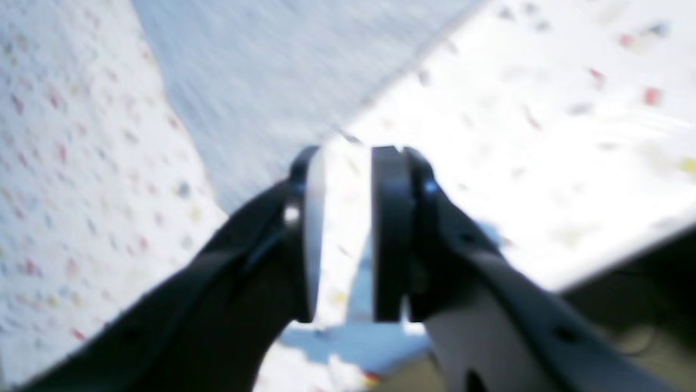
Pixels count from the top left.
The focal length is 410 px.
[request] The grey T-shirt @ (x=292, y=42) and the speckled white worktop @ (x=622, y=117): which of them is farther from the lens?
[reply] grey T-shirt
